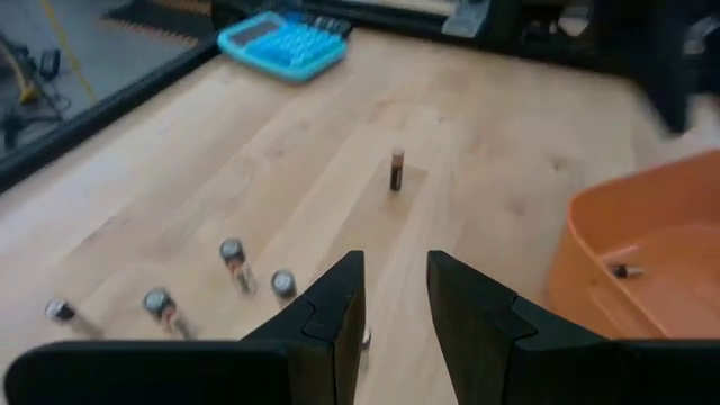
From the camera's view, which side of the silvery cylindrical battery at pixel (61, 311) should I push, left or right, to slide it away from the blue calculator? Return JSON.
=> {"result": "right"}
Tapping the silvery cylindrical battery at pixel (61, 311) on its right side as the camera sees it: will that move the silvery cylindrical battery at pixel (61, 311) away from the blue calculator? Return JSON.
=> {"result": "yes"}
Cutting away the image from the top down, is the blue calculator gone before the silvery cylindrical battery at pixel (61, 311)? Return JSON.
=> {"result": "yes"}
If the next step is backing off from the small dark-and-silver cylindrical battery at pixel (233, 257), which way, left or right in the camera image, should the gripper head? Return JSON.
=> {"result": "right"}
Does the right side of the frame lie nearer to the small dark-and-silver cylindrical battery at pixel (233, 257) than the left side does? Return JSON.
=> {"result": "no"}
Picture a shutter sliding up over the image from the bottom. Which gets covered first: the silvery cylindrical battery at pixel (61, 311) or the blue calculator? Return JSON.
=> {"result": "the silvery cylindrical battery"}
